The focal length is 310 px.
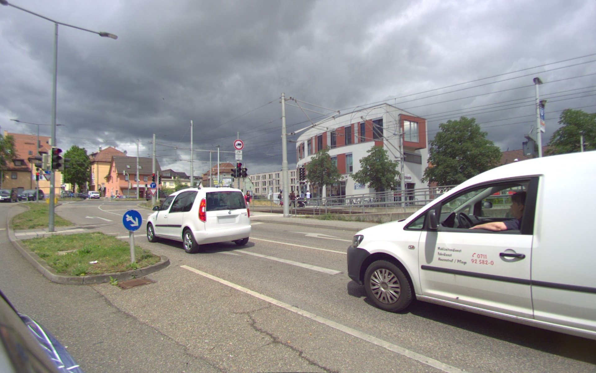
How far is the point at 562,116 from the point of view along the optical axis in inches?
977

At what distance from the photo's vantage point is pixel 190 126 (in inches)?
1606

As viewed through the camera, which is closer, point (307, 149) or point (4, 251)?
point (4, 251)

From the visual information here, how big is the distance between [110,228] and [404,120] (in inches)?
1497

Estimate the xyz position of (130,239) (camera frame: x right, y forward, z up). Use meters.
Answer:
(-5.89, 11.24, -1.91)

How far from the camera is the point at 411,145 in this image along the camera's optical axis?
1686 inches

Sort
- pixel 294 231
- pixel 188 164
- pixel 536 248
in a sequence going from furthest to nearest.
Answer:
pixel 188 164, pixel 294 231, pixel 536 248

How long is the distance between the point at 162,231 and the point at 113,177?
268 ft

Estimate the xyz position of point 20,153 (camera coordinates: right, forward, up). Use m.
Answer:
(-58.13, 65.97, 6.71)

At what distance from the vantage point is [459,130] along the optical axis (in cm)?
2953

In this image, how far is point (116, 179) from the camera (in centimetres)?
7566

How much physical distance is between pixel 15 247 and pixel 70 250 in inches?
94.4

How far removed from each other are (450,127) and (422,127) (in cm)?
1481

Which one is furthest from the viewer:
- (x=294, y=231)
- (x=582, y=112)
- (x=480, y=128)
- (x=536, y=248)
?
(x=480, y=128)

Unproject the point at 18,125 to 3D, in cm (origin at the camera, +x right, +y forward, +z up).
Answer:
(-2769, 3117, 589)

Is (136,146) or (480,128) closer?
(480,128)

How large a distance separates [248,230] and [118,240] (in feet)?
17.6

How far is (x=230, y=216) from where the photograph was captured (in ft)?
25.3

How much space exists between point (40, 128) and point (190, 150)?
1532cm

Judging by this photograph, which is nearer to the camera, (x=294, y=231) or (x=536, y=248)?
(x=536, y=248)

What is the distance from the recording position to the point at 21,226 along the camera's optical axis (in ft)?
48.8

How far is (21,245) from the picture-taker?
9.07m

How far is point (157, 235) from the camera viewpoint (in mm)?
8876
